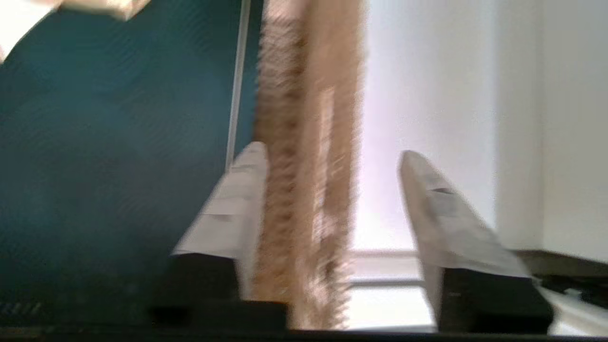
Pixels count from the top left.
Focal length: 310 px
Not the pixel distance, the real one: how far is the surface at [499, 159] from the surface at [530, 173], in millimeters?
32 mm
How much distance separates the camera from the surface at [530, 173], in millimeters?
274 mm
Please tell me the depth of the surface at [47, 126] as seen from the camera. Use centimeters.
17.7 cm
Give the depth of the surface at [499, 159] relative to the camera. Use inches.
10.8 in
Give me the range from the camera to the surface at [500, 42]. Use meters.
0.277 m
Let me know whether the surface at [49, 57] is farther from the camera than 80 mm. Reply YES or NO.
YES
